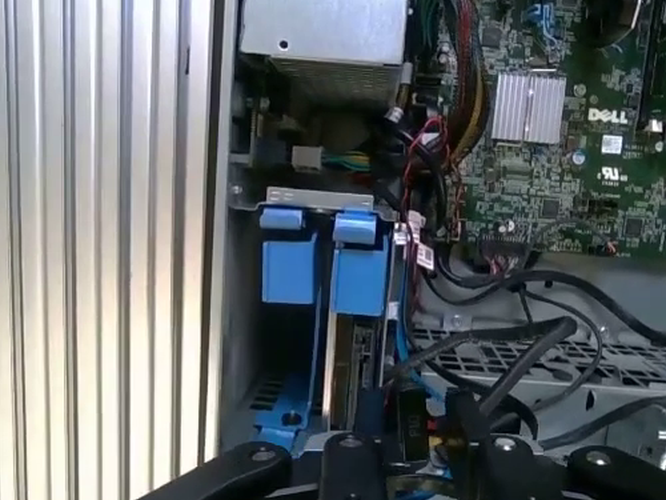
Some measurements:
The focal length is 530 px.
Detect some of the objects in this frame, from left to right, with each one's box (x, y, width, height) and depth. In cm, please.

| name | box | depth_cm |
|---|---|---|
| black cable | [372, 180, 30, 33] | 30.0 |
| black cable | [384, 119, 64, 110] | 27.4 |
| black cable | [436, 244, 62, 61] | 36.2 |
| silver heat sink | [492, 72, 74, 72] | 33.9 |

